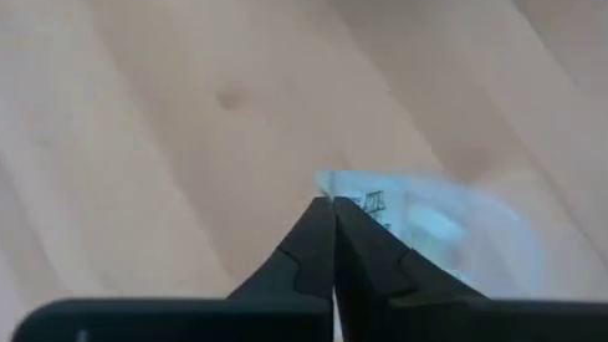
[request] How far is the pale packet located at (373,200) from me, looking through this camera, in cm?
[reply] 24.0 cm.
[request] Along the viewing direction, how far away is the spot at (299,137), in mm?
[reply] 250 mm.
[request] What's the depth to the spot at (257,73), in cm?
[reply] 25.8 cm.
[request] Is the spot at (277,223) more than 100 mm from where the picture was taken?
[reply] Yes.
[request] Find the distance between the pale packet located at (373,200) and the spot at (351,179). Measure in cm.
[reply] 1.8 cm.
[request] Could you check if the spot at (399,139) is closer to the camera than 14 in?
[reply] Yes.
